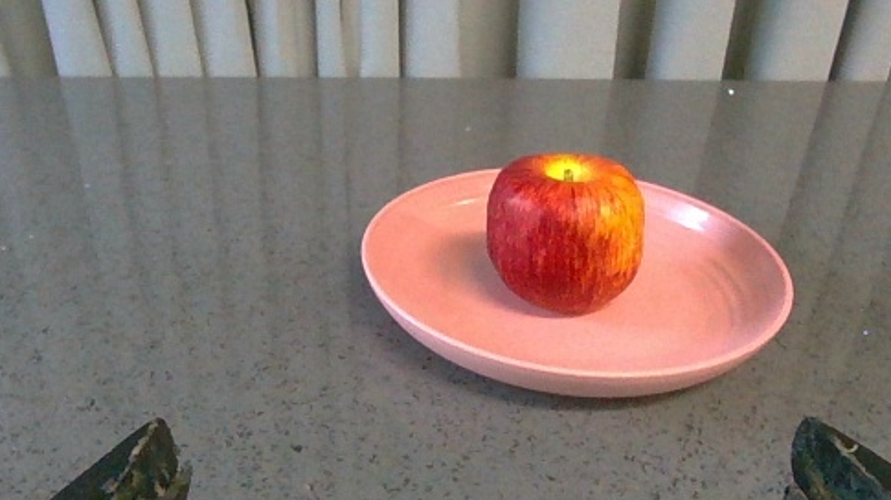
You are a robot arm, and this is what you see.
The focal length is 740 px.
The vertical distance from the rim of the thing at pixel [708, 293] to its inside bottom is 2.4 cm.
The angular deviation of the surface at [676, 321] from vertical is 84 deg.
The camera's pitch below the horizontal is 27 deg.
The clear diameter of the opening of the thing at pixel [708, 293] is 18.2 cm.
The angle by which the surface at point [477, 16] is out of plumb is 3 deg.
